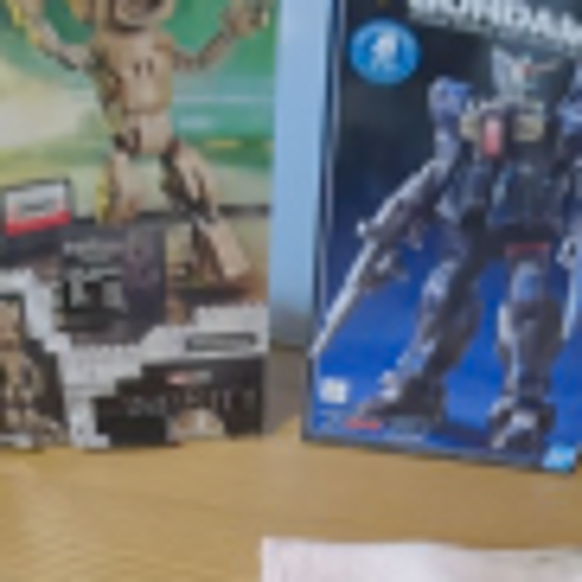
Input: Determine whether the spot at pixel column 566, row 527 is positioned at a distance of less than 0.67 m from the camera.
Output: Yep
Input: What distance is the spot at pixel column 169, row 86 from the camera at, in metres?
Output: 0.287 m
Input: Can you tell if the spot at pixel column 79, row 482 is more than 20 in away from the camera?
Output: Nope
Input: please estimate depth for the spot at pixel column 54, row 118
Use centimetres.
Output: 28.0 cm
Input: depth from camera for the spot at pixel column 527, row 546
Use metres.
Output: 0.277 m
